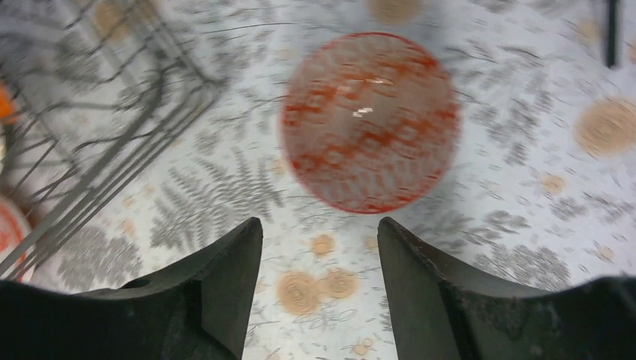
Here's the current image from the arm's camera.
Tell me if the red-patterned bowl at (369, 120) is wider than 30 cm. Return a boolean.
false

